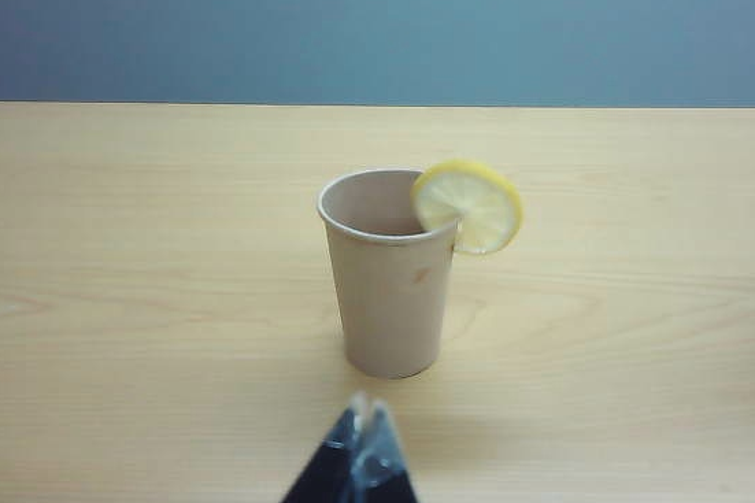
How much more must the gripper move forward for its fingers to be level with the tumbler at x=389, y=276?
(A) 614 mm
(B) 171 mm
(C) 1166 mm
(D) 324 mm
B
